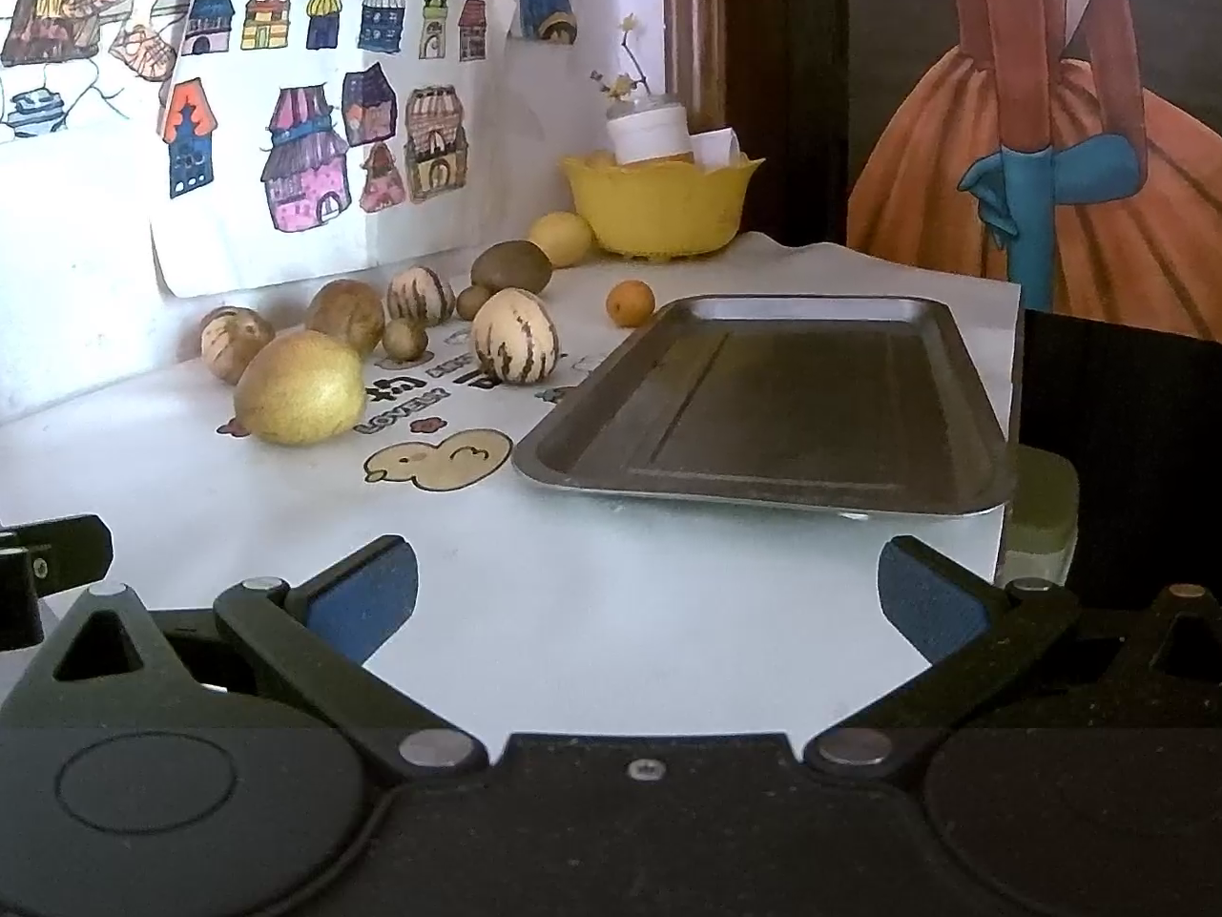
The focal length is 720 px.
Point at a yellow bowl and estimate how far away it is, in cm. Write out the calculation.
Position in the image: (657, 210)
Opposite edges: (576, 205), (742, 211)
Apparent size = √((742 - 576)² + (211 - 205)²) = 166 px
True size ≈ 17.2 cm
Distance = focal length · true size / apparent size = 720 · 17.2 / 166 = 74.6 cm
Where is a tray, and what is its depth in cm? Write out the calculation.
Position in the image: (769, 399)
Opposite edges: (568, 395), (991, 408)
Apparent size = √((991 - 568)² + (408 - 395)²) = 423 px
True size ≈ 21.1 cm
Distance = focal length · true size / apparent size = 720 · 21.1 / 423 = 35.9 cm
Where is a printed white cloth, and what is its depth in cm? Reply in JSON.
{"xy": [562, 611], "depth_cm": 22.3}
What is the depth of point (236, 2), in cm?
39.9
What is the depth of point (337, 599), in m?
0.094
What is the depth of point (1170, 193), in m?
0.733
